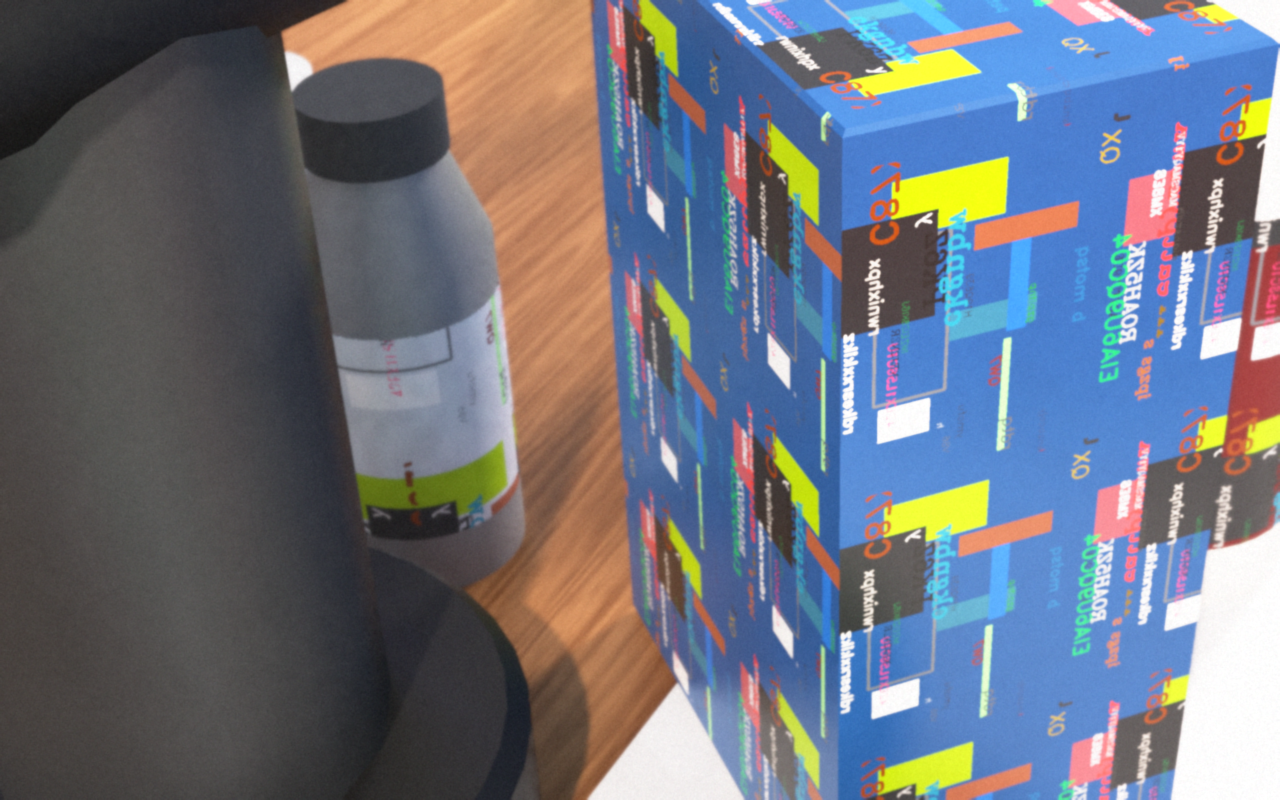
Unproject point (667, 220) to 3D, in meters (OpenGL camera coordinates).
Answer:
(0.005, 0.030, -0.321)

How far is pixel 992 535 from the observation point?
0.944 feet

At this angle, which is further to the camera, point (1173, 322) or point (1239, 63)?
point (1173, 322)

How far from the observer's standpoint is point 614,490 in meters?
0.447

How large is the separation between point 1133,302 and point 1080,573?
4.9 centimetres

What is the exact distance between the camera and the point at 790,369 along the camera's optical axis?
28.0 cm

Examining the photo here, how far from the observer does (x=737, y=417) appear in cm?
31.0

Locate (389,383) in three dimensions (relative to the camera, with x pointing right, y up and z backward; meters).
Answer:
(-0.051, 0.003, -0.388)

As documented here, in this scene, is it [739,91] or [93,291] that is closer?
[93,291]

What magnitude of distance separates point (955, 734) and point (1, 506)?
151 millimetres

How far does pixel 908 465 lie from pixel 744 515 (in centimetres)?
5.0

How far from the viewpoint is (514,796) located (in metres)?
0.325

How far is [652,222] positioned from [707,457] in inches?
1.64

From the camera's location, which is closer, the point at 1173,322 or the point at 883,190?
the point at 883,190

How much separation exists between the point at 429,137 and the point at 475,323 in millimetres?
41

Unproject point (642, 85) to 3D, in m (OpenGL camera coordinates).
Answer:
(0.000, 0.052, -0.317)

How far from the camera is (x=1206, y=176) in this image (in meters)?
0.266

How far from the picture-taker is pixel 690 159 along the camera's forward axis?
0.990 ft

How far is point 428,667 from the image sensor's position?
1.136ft

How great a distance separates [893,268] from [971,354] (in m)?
0.021

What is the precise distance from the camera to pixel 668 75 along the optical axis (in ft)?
0.992
